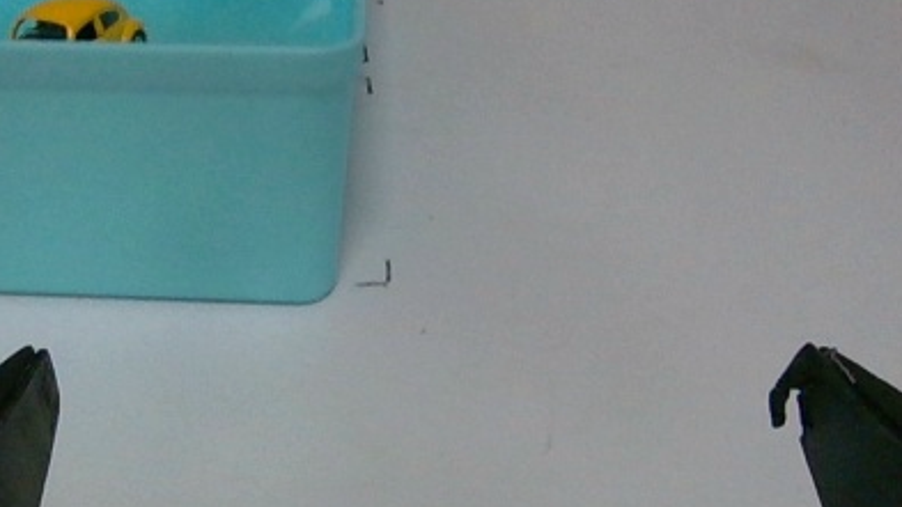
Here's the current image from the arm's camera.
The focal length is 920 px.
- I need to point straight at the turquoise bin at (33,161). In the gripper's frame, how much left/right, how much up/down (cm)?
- 10.5 cm left, then 8.2 cm down
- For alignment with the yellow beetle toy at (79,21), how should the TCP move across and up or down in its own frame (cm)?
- 14.0 cm left, then 11.0 cm down
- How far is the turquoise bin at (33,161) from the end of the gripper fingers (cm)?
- 22.7 cm
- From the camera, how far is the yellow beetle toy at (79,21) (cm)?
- 48.7 cm
